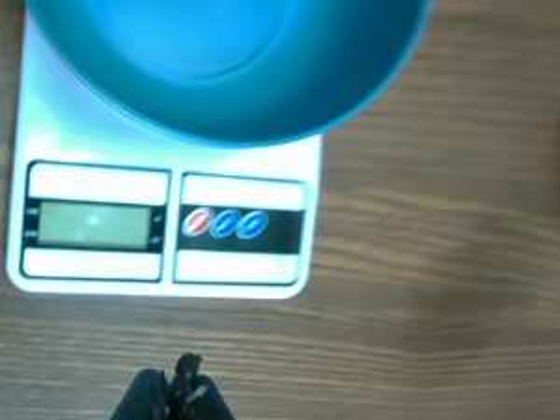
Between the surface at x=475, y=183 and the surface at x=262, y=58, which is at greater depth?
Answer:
the surface at x=475, y=183
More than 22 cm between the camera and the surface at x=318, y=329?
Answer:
yes
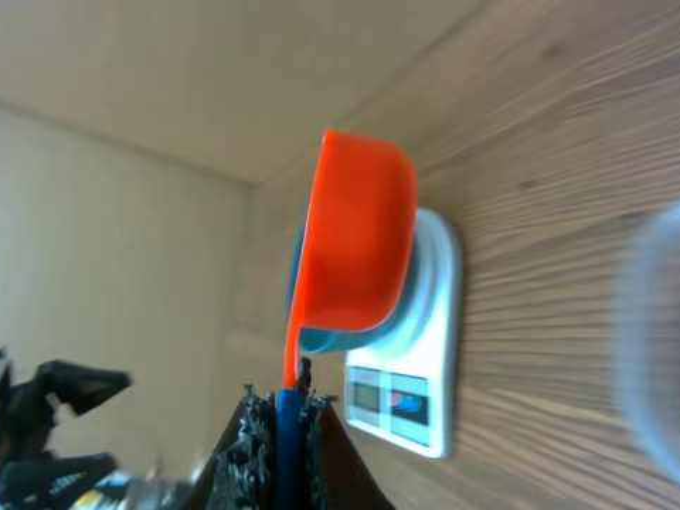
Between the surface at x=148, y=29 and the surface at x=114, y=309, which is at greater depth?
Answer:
the surface at x=114, y=309
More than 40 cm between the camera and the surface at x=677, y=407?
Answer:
no
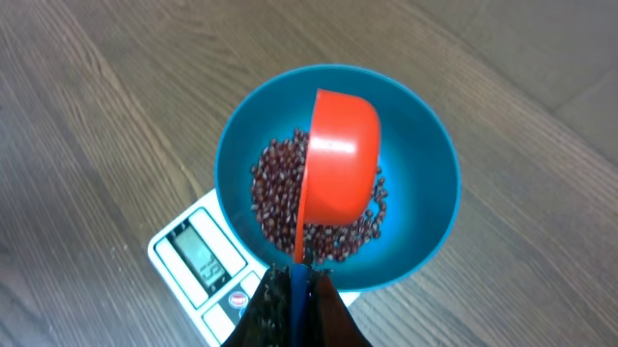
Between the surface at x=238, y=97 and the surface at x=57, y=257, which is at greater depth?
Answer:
the surface at x=238, y=97
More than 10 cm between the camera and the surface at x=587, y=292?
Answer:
yes
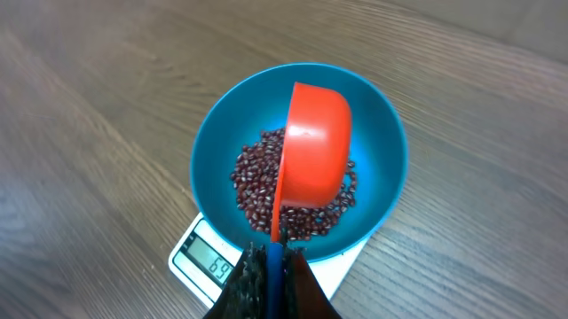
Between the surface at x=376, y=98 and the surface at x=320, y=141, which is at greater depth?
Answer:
the surface at x=376, y=98
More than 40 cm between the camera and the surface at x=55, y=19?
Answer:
yes
